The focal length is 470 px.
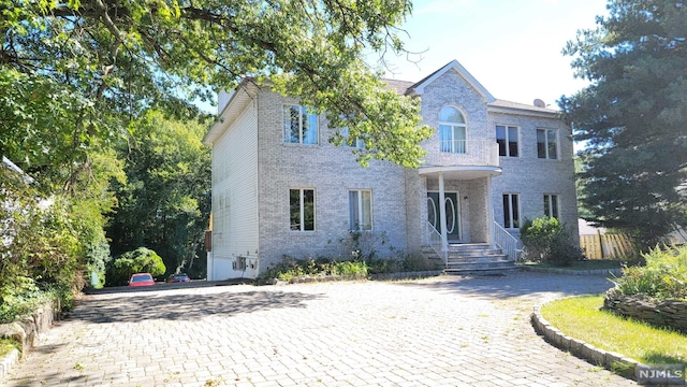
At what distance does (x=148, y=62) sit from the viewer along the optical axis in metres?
12.2

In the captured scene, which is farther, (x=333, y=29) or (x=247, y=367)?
(x=333, y=29)

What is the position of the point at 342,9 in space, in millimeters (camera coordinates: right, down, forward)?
(-12, -4187, 10688)

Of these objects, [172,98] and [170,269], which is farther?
[170,269]

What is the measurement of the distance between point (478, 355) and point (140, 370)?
13.2 feet

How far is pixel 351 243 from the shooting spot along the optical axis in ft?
56.5

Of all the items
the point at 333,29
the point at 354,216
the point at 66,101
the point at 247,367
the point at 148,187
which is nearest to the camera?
the point at 247,367

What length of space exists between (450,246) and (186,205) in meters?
23.0

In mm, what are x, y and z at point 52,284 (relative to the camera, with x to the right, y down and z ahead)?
(-5994, 1865, 9664)

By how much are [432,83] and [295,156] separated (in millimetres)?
6636

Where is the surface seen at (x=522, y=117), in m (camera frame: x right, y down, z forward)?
(8.48, -3.59, 22.30)

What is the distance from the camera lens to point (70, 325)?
8.48m

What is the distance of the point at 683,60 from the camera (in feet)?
58.4

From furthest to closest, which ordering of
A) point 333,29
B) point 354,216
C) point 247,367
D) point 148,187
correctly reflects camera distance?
point 148,187, point 354,216, point 333,29, point 247,367

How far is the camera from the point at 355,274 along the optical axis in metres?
15.4

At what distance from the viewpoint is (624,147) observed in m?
20.1

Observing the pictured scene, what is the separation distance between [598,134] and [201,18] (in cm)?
1758

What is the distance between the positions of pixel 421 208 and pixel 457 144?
3.40 meters

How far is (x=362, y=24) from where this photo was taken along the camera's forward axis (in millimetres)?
10930

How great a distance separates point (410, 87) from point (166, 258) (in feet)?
86.8

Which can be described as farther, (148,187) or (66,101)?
(148,187)

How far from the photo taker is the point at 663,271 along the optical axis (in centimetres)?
756

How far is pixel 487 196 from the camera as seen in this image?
18.8m
